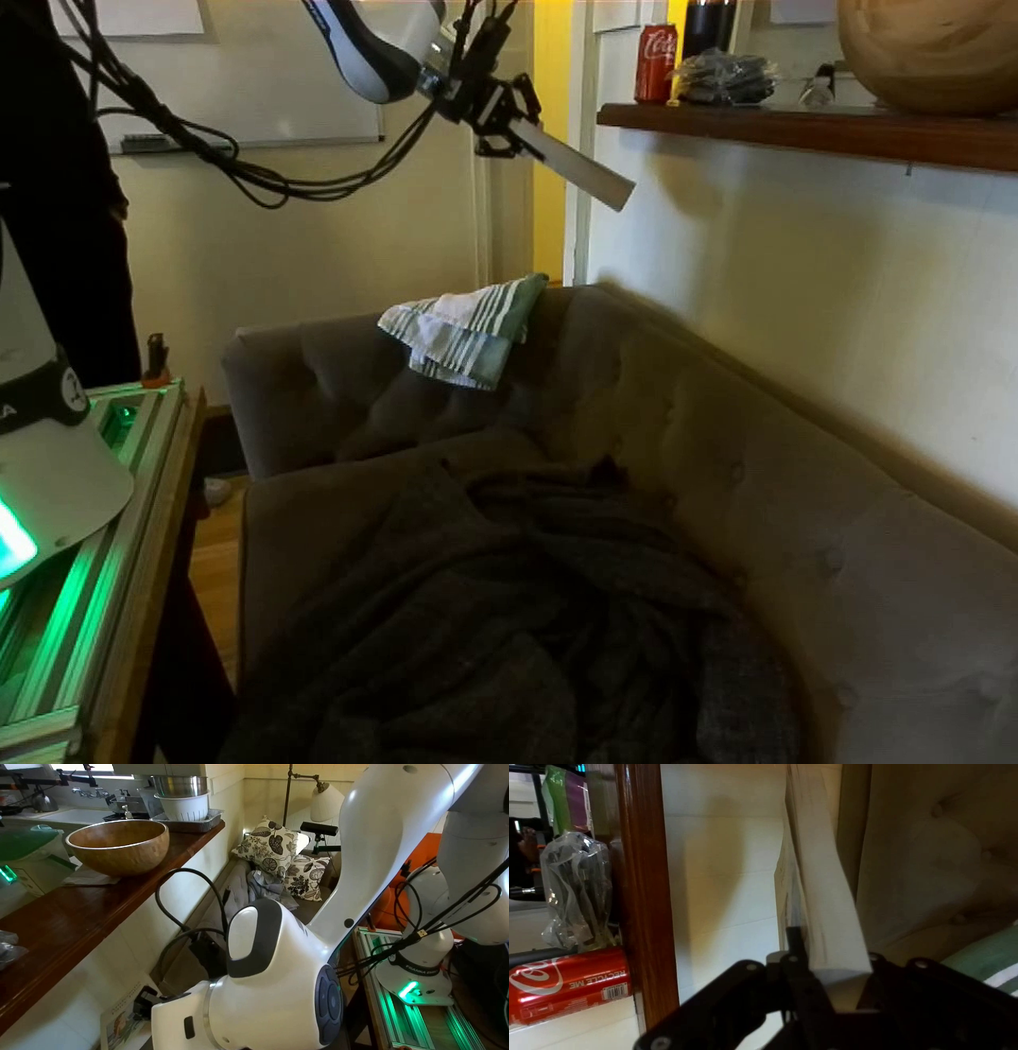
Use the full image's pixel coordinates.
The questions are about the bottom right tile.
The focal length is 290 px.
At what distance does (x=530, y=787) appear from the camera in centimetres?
235.9

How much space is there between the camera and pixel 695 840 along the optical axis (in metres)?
0.39

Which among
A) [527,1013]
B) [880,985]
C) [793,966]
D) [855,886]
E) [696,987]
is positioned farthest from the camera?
[855,886]

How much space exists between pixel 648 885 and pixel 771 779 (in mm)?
254

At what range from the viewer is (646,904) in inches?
12.24

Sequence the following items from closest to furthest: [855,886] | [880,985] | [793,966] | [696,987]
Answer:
[880,985], [793,966], [696,987], [855,886]

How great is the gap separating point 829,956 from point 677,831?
0.31 m

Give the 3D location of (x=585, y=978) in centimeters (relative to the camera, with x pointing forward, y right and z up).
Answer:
(32.6, -20.0, -7.8)

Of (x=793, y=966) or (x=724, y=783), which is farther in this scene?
(x=724, y=783)

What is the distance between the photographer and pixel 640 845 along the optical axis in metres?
0.29

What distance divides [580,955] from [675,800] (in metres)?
0.22

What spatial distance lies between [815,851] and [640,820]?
21.0cm

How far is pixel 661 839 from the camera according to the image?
11.84 inches

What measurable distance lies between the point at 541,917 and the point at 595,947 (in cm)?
211.1

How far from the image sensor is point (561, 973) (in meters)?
0.31

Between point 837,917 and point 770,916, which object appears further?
point 770,916

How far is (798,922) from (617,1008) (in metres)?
0.36

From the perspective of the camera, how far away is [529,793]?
236.3cm

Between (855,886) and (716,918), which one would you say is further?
(855,886)

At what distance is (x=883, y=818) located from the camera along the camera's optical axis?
0.48m

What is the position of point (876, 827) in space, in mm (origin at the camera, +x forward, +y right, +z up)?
(487, 186, 136)

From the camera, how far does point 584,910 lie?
34.3 centimetres

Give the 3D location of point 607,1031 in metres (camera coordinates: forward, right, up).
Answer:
(0.411, -0.222, -0.173)
